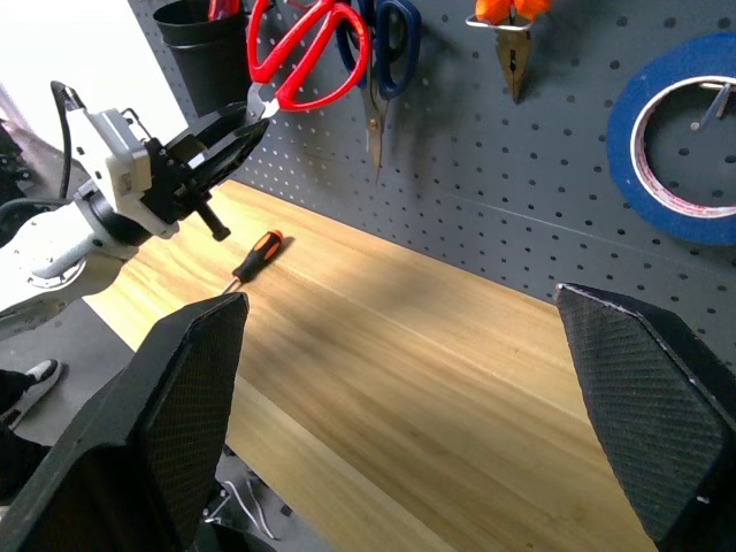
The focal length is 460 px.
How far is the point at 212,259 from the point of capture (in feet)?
2.086

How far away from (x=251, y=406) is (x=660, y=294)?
389 millimetres

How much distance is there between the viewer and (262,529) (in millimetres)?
1036

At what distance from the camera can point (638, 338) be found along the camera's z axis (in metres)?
0.073

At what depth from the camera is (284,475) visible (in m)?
0.393

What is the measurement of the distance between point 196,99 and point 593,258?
419mm

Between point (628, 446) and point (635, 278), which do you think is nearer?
point (628, 446)

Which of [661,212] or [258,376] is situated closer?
[661,212]

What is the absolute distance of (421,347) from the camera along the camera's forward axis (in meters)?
0.454

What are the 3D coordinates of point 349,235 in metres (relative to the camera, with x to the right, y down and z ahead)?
(-0.019, -0.054, 0.605)

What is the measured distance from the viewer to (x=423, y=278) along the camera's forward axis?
0.518 metres

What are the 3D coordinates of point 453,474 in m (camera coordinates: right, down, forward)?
(0.073, 0.160, 0.361)

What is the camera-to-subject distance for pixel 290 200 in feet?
2.317

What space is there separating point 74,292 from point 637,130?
16.06 inches

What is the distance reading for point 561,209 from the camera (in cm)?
39.3

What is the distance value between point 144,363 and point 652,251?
39.2 centimetres

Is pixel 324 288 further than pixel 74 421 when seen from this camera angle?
Yes

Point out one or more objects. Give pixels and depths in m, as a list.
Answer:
- orange-and-black screwdriver (254,260): 0.587 m
